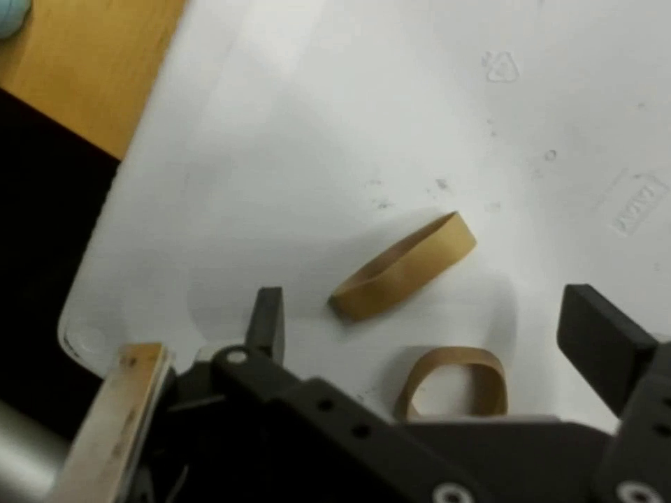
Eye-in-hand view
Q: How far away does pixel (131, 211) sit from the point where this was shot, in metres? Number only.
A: 0.198
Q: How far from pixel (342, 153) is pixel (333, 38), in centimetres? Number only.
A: 3.8
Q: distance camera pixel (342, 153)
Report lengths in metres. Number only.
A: 0.183
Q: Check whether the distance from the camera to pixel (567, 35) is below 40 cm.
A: yes
